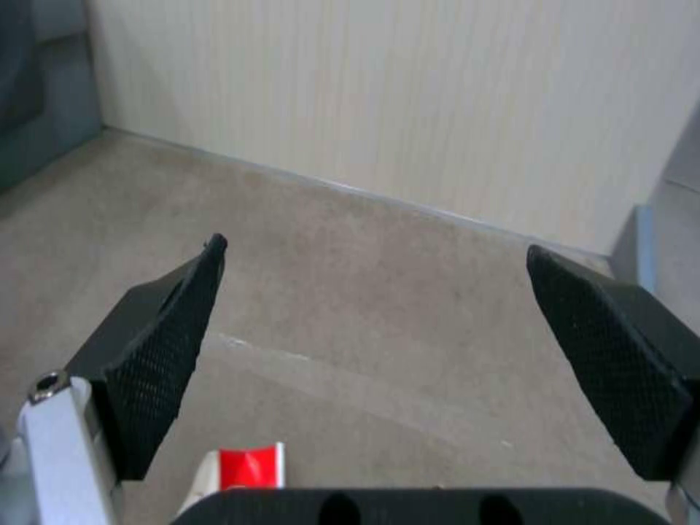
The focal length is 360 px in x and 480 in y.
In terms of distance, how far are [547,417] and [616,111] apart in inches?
19.54

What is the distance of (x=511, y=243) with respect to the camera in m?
0.799

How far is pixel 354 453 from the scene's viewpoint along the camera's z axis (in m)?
0.424

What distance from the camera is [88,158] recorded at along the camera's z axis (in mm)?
778

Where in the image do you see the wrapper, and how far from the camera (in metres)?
[244,469], 0.375 metres

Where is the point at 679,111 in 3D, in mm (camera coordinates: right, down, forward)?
(630, -217, 678)

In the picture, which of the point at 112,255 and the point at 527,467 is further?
the point at 112,255

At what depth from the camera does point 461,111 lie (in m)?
0.737

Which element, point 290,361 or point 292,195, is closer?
point 290,361

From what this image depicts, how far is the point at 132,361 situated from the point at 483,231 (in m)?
0.821

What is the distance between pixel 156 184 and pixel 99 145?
0.207m

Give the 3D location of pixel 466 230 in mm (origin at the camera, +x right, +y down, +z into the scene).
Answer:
(261, -53, 810)

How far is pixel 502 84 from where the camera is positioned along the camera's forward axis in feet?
2.316

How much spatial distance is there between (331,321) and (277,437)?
173 mm

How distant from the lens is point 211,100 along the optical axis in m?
0.803

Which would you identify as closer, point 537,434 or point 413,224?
point 537,434

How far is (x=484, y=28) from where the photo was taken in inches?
26.43

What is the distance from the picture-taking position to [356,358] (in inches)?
20.55
